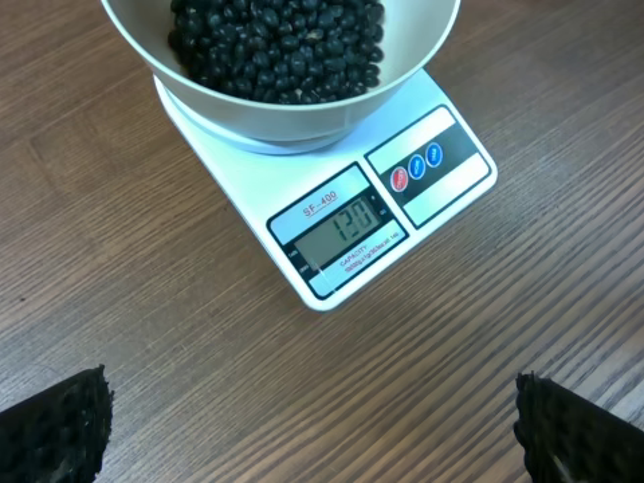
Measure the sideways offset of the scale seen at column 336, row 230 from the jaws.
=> Looks like 0.7 cm right.
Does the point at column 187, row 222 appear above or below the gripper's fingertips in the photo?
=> The point at column 187, row 222 appears above the gripper's fingertips in the photo.
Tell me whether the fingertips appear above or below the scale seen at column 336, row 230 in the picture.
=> The fingertips appear below the scale seen at column 336, row 230 in the picture.
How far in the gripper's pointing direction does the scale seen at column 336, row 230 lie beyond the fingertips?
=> Still 15.8 cm.
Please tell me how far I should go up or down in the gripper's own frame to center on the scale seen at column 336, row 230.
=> Go 3.2 cm down.
